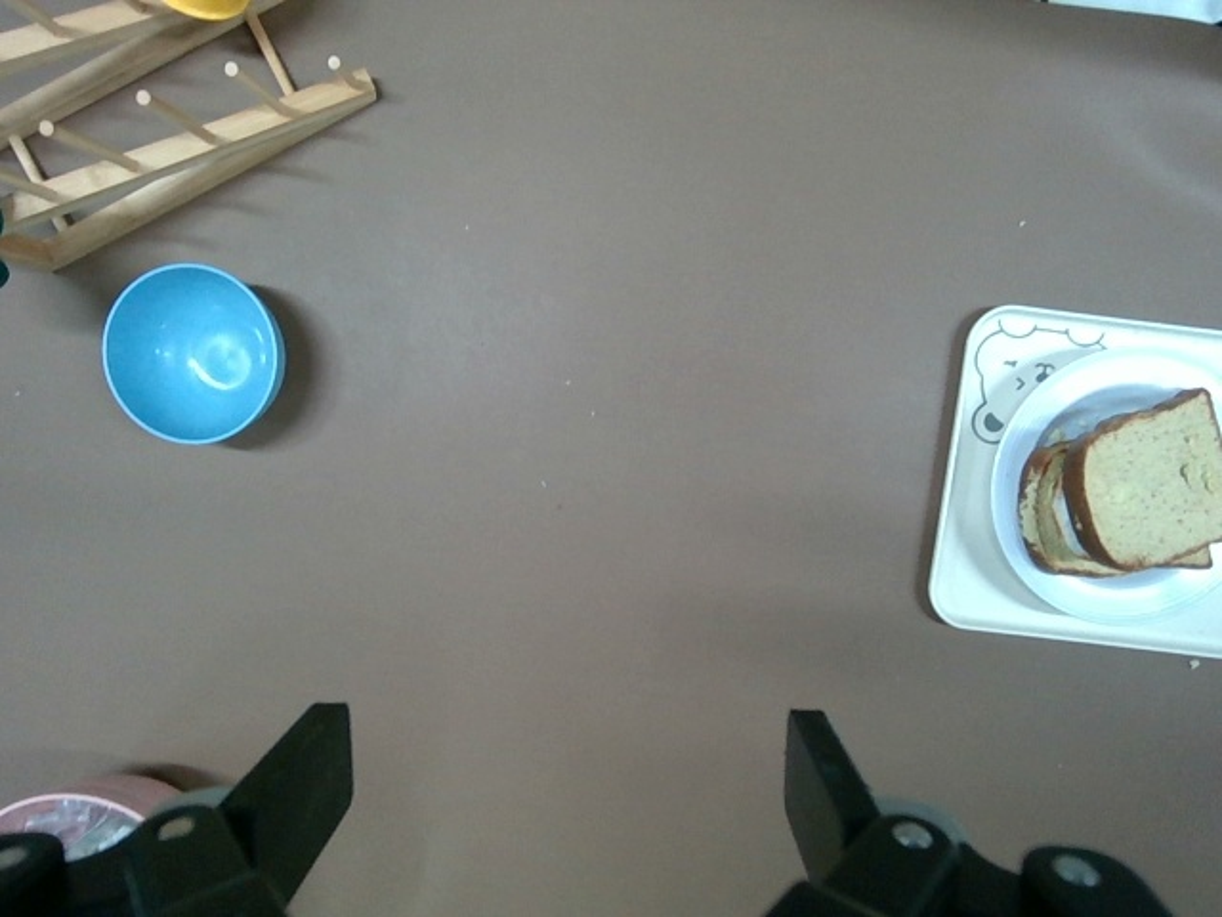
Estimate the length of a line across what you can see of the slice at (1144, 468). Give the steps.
Physical size ≈ 11.2 cm
Edges: (1124, 414), (1177, 557)
Size in the image = √((1177 - 1124)² + (557 - 414)²) = 153 px
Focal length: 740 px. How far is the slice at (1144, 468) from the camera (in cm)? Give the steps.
Depth = focal length · physical size / size in the image = 740 · 11.2 / 153 = 54.2 cm
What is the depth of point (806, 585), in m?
0.622
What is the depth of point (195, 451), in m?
0.618
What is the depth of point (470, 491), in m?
0.619
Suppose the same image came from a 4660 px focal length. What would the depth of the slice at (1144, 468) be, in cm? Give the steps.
Depth = focal length · physical size / size in the image = 4660 · 11.2 / 153 = 341.1 cm
